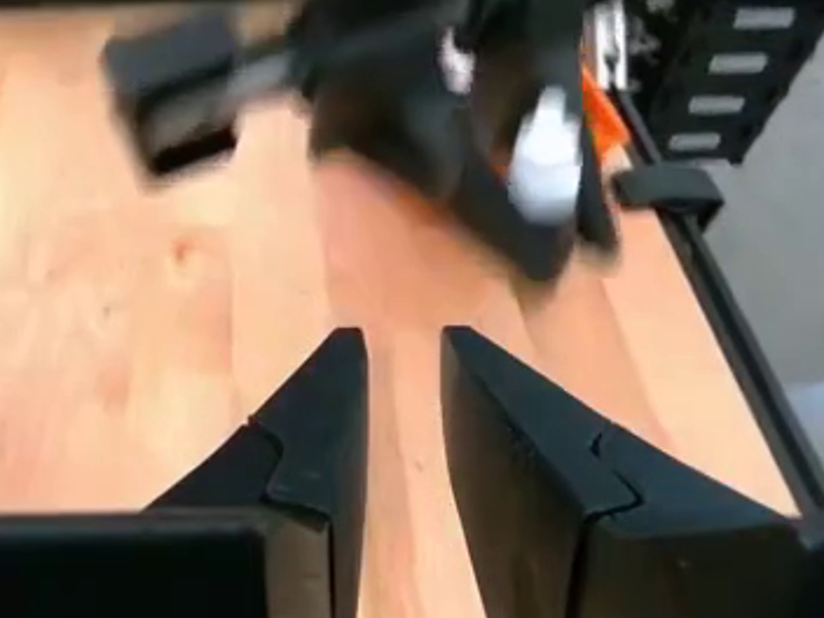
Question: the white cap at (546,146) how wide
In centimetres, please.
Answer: I'd put it at 1.7 cm.

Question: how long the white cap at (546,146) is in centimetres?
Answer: Around 3.6 cm, longest side.

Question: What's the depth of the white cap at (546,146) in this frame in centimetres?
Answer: It's about 19.5 cm away.

